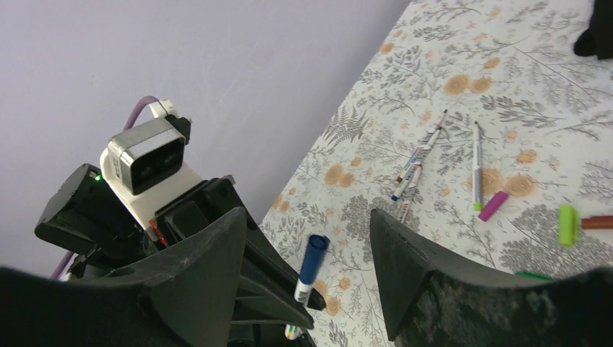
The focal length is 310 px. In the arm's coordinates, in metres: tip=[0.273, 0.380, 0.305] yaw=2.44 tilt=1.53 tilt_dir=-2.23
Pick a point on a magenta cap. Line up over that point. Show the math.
Magenta cap: at (501, 195)
Where the gripper would land: (510, 317)
Error right in the picture ≈ 0.037 m, after correcting for the viewing angle (in raw pixels, the point is left of the landing spot)
Error up in the picture ≈ 0.131 m
Picture right, in the arm's axes = (cos(yaw), sin(yaw)) = (cos(2.44), sin(2.44)) = (-0.764, 0.645)
Picture up, in the arm's axes = (-sin(yaw), cos(yaw)) = (-0.645, -0.764)
Move = error right × picture right + error up × picture up = 0.037 × (-0.764, 0.645) + 0.131 × (-0.645, -0.764) = (-0.113, -0.076) m
New position = tip + move = (0.273, 0.380) + (-0.113, -0.076) = (0.160, 0.304) m
Length of the move = √((-0.113)² + (-0.076)²) = 0.136 m
Lined up to begin with (within 0.02 m)? 0.136 ≥ 0.02, so no
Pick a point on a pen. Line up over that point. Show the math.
Pen: at (478, 189)
Where the gripper would land: (510, 317)
Error right in the picture ≈ 0.015 m, after correcting for the viewing angle (in raw pixels, the point is left of the landing spot)
Error up in the picture ≈ 0.148 m
Picture right, in the arm's axes = (cos(yaw), sin(yaw)) = (cos(2.44), sin(2.44)) = (-0.764, 0.645)
Picture up, in the arm's axes = (-sin(yaw), cos(yaw)) = (-0.645, -0.764)
Move = error right × picture right + error up × picture up = 0.015 × (-0.764, 0.645) + 0.148 × (-0.645, -0.764) = (-0.107, -0.103) m
New position = tip + move = (0.273, 0.380) + (-0.107, -0.103) = (0.166, 0.277) m
Length of the move = √((-0.107)² + (-0.103)²) = 0.149 m
Lined up to begin with (within 0.02 m)? 0.149 ≥ 0.02, so no
